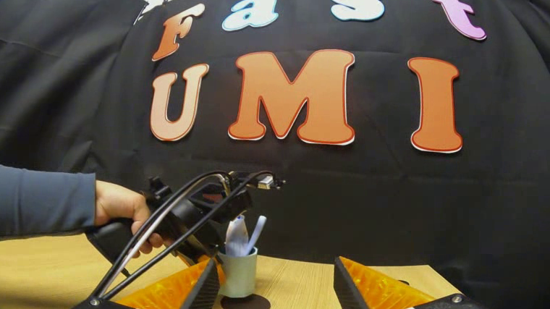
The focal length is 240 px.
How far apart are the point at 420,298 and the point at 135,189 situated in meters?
0.965

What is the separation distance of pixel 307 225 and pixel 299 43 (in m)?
0.602

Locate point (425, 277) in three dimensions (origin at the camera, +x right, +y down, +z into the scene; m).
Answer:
(0.410, 0.373, 0.440)

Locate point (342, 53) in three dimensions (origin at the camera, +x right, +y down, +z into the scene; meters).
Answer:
(0.191, -0.327, 0.580)

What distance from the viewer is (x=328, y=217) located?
58.4cm

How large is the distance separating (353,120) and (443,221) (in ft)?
1.337

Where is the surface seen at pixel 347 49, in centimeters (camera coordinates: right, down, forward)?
(20.8, -34.3, 57.9)

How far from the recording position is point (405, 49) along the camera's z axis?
52.5cm

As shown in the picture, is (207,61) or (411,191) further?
(207,61)

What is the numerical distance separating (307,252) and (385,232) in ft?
0.757

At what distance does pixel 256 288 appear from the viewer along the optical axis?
443mm

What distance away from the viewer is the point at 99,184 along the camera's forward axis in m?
0.242

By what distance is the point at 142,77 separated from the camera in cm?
85.2

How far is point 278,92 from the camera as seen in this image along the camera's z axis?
0.624 m

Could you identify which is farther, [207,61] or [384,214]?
[207,61]

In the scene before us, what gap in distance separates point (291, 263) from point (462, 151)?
1.943ft

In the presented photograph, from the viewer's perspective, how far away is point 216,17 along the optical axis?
2.479ft

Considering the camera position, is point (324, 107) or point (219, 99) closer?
point (324, 107)

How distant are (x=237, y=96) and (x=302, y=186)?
1.167 feet

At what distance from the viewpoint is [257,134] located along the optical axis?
2.096ft

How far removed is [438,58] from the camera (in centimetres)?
49.2
